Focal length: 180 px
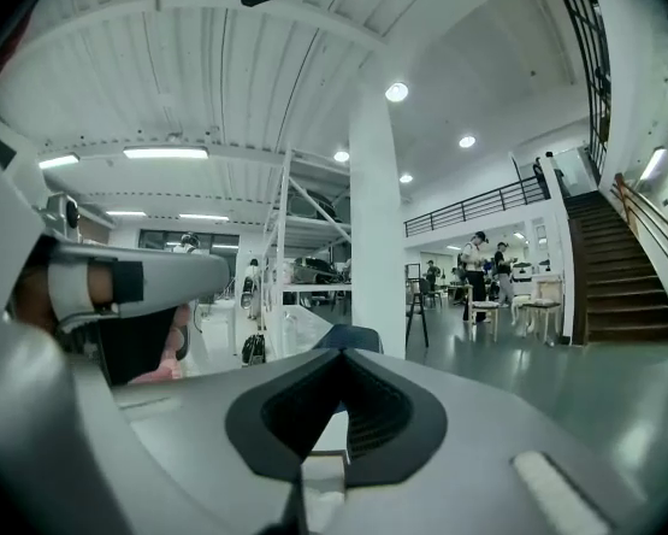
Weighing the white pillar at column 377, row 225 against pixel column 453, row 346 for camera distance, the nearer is the white pillar at column 377, row 225.
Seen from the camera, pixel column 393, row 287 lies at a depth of 1.05 meters.
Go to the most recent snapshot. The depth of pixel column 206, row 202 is 4.00 meters.
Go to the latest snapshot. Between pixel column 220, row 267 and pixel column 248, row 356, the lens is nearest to pixel column 220, row 267.
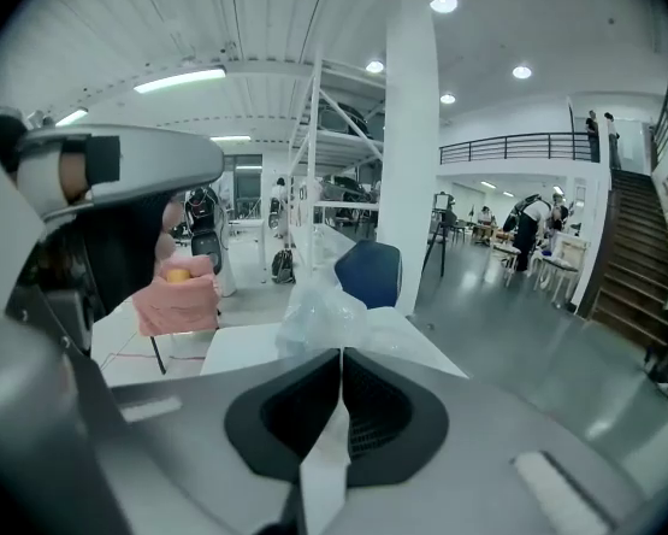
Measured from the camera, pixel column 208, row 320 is 1.15 meters away.
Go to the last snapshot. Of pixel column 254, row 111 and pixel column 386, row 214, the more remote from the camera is pixel column 254, row 111.
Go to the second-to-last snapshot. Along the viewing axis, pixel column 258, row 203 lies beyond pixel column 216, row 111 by 2.74 meters.
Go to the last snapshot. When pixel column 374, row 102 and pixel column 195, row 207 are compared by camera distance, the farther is pixel column 195, row 207.
